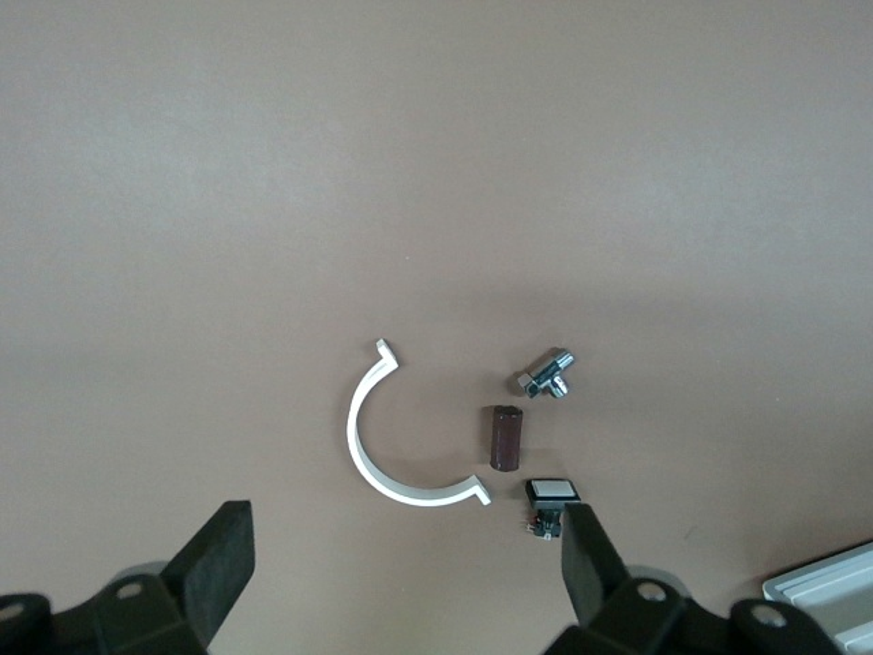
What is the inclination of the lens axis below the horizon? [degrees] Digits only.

78

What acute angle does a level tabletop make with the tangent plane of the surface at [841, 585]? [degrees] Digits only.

4

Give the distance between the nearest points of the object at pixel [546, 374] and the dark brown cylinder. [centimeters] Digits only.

2

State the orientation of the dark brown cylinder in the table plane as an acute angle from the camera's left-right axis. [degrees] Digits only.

90

